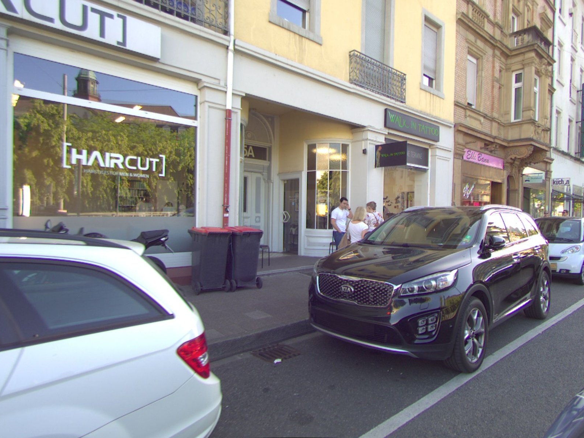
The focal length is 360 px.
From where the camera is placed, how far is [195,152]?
22.4 feet

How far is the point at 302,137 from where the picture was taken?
33.8ft

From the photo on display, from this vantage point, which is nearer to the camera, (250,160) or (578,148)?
(250,160)

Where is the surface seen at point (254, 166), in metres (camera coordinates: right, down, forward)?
(-1.14, -1.53, 10.99)

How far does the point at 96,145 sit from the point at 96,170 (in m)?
0.67

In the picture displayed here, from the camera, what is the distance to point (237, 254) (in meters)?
6.31

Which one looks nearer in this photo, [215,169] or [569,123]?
[215,169]

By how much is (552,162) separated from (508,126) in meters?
6.68

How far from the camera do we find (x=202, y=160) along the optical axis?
676cm

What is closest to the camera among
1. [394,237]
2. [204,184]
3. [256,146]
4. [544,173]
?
[394,237]

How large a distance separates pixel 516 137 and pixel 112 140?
50.7 ft

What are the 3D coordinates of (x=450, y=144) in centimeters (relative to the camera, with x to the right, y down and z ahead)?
(552, -249, 1252)

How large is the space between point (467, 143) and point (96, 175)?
12404mm

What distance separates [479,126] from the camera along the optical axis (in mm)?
14067

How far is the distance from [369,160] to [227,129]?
4405mm

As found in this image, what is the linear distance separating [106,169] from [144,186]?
1085 millimetres

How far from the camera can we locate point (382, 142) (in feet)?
32.1

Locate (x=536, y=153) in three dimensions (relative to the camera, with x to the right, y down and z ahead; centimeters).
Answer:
(1125, -290, 1654)

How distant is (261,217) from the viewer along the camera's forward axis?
11.4 metres

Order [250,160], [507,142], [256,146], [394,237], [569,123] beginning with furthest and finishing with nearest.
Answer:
[569,123]
[507,142]
[256,146]
[250,160]
[394,237]

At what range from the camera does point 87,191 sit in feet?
33.0

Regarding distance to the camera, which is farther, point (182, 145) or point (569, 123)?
point (569, 123)

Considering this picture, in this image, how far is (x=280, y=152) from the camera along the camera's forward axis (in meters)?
11.1
